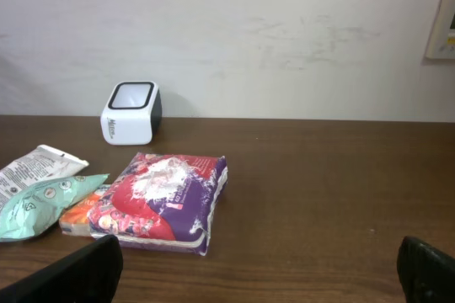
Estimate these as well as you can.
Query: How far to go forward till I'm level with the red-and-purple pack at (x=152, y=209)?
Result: 152 mm
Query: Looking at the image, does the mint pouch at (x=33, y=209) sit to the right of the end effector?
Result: No
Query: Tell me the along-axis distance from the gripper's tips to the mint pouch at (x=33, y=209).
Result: 162 mm
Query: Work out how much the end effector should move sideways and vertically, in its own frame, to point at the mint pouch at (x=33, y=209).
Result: Left: 238 mm, down: 106 mm
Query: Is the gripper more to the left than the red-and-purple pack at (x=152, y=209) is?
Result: No
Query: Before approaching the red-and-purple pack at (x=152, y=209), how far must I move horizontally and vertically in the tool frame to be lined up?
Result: Left: 105 mm, down: 97 mm
